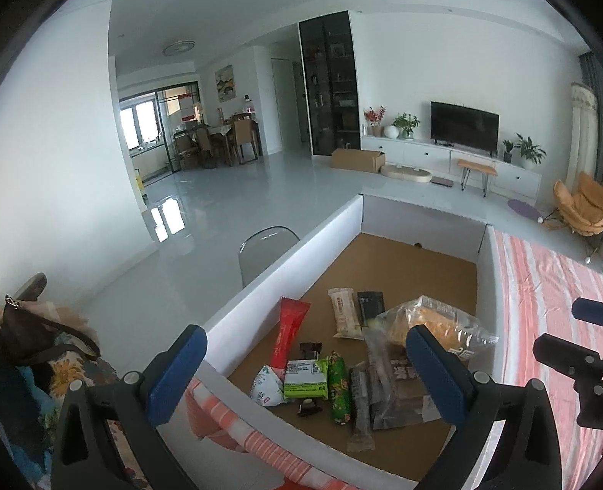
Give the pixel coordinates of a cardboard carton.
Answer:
(357,159)

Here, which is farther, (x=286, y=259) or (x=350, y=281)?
(x=350, y=281)

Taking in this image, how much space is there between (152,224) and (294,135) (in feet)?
10.982

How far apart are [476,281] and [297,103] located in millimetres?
4883

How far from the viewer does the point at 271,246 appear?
30.85 inches

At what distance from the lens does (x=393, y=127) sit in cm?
262.1

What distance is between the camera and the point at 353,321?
0.320 metres

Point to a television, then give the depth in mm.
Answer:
[464,126], 2067 mm

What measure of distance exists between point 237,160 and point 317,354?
4.102 metres

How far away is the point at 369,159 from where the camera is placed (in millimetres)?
2620

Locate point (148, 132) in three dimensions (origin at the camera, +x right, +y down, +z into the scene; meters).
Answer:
(-3.070, -2.309, 3.642)

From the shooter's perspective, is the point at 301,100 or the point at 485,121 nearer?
the point at 485,121

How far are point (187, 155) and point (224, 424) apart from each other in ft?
15.480

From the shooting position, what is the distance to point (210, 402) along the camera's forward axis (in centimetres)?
22.1

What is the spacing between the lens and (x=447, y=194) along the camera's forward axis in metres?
2.071

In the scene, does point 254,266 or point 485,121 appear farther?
point 485,121

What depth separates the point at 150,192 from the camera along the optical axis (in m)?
3.255

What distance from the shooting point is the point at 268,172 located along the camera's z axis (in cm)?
312.5

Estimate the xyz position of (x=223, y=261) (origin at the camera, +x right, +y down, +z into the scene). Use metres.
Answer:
(-0.505, 0.100, 1.464)
